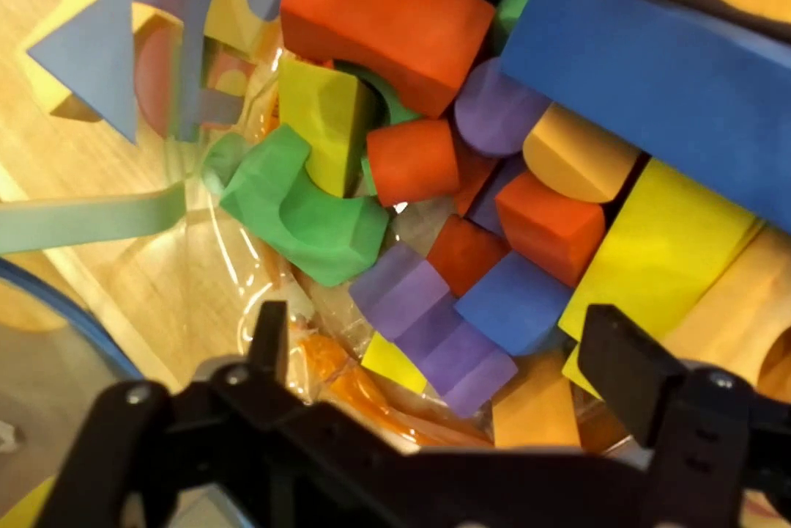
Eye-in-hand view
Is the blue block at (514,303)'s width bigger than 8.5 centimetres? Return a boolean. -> false
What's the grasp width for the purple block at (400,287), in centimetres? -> Probably around 3.6 centimetres.
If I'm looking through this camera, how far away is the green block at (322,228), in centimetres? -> Depth: 26.7 centimetres.
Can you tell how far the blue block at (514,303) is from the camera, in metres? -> Maybe 0.227 metres.
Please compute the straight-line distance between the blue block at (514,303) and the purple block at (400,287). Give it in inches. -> Around 1.9 inches, point to point.
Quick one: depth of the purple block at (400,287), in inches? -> About 9.2 inches from the camera.
